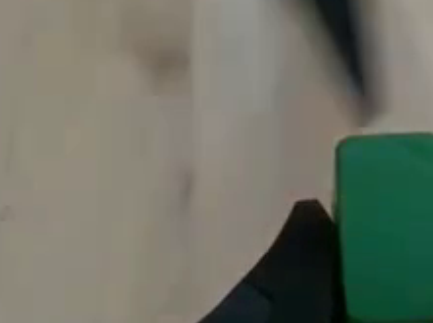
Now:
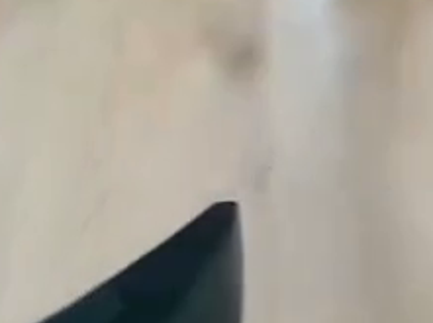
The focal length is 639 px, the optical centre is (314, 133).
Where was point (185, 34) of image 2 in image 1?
[104, 33]
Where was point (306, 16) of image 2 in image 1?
[237, 16]
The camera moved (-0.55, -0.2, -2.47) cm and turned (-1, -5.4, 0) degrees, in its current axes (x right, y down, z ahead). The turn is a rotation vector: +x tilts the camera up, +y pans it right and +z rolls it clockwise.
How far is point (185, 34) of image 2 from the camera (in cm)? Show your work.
Same point in image 1: (104, 33)
Lens distortion: small
Corrected for the turn = (104, 33) rotated by (1, 5.4, 0) degrees = (168, 24)
Parallax in x = 168 - 185 = -17 px
Pixels from centre = 168 - 314 = -146 px
Depth = (focal length * move right - pixels from centre * move ahead) / parallax = (639 * (-0.55) - (-146) * (-2.47)) / (-17) = (-351.45 - 360.62) / (-17) = -712.07 / (-17) = 41.9 cm
